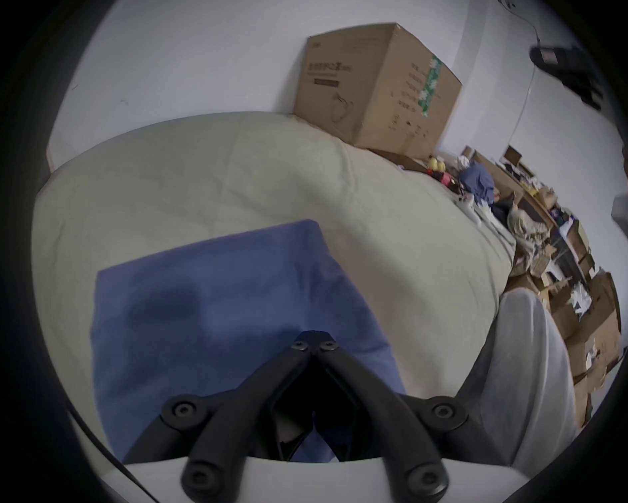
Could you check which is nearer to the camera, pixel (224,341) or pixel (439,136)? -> Pixel (224,341)
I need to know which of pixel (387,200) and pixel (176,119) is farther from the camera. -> Pixel (176,119)
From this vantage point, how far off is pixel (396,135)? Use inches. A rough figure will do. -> About 24 in
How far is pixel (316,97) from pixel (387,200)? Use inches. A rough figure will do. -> About 28 in
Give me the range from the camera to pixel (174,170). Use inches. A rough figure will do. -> About 11 in
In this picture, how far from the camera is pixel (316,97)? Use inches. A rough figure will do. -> About 27 in
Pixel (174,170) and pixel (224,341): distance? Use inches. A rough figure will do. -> About 13 in
